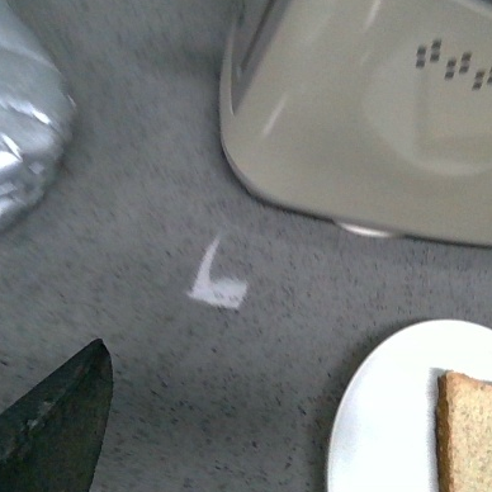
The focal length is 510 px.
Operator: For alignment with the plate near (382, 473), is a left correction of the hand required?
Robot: no
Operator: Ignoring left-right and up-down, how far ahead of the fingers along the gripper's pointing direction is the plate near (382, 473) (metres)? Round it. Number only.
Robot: 0.10
